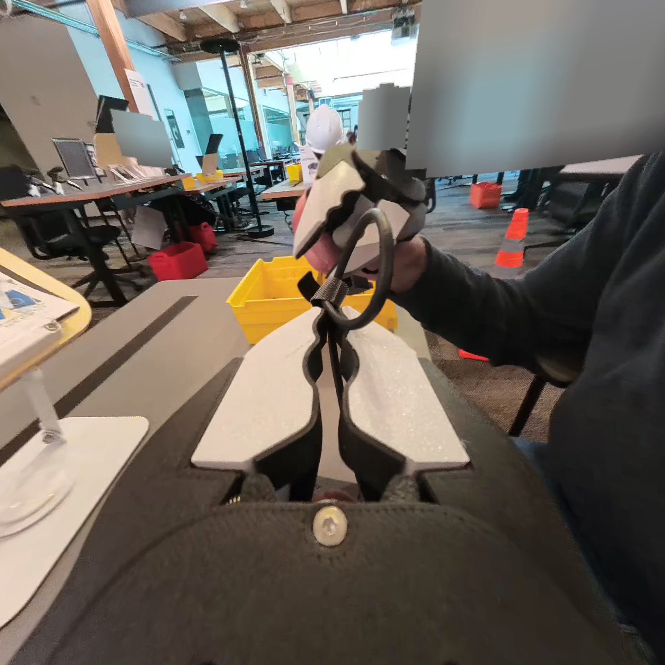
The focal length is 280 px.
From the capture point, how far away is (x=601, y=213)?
0.294m

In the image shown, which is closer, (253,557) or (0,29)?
(253,557)

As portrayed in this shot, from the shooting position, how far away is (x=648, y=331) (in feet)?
0.755

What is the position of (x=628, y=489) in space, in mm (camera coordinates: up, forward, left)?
(-115, 206, -218)

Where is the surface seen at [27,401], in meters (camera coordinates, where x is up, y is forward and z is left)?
(-0.116, 0.469, 0.514)

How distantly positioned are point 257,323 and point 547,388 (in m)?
1.392

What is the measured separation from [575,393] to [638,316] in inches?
3.41

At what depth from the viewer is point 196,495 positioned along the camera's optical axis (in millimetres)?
57

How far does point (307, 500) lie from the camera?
0.976 ft

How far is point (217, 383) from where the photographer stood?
8.3 cm

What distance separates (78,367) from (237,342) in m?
0.302

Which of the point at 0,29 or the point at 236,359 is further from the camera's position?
the point at 0,29

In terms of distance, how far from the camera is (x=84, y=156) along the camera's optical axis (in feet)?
8.635

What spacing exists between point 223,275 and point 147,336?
2.322 metres

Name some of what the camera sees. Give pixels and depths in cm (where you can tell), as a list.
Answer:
- yellow bin (266, 306): 47.9 cm
- black usb cable (386, 265)
- grey table (144, 345): 58.2 cm
- black hook-and-loop strap (329, 289): 13.0 cm

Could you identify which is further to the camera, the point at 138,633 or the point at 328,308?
the point at 328,308

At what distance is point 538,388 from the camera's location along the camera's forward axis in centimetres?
72.4

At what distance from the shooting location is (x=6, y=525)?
0.299m
